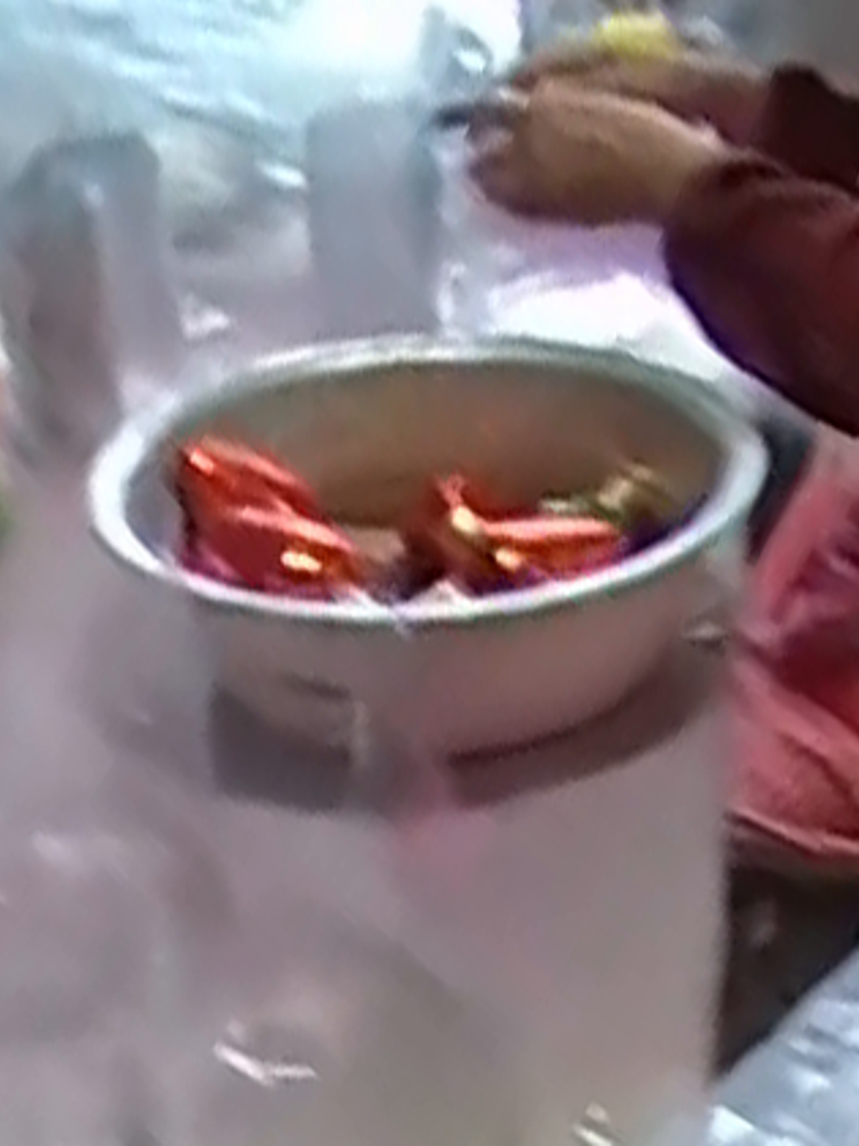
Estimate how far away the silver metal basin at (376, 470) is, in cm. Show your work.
Opposite edges: (85, 482), (765, 482)
Real size ≈ 30.3 cm
Apparent size = 765 − 85 = 680 px
Focal length ≈ 2070 px
Depth = focal length × real size / apparent size = 2070 × 30.3 / 680 = 92.2 cm
